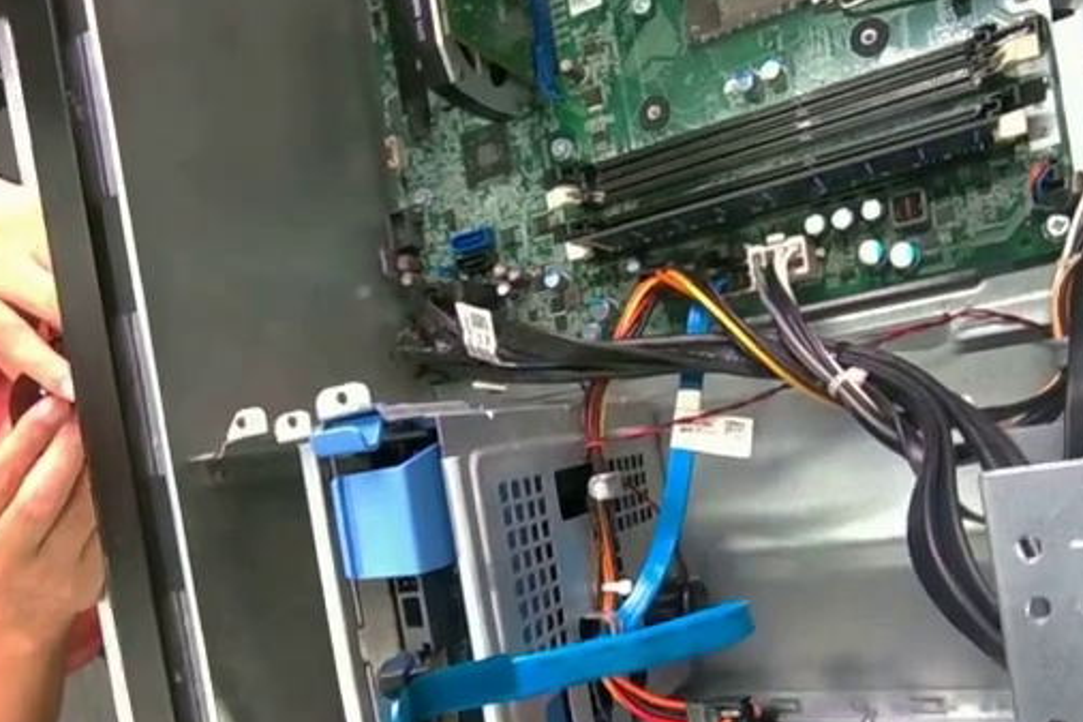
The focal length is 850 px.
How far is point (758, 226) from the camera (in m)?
0.289
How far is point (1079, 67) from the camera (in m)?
0.252
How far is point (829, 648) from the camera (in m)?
0.316
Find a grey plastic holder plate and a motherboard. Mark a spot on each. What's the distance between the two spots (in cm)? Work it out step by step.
Grey plastic holder plate: pixel (1075, 528), depth ~ 13.4 cm
Motherboard: pixel (608, 110), depth ~ 31.8 cm
Offset across the image ~ 15.5 cm
Depth offset = 31.8 - 13.4 = 18.4 cm
Total distance = sqrt(offset across the image**2 + depth offset**2) = sqrt(15.5**2 + 18.4**2) = 24.1 cm
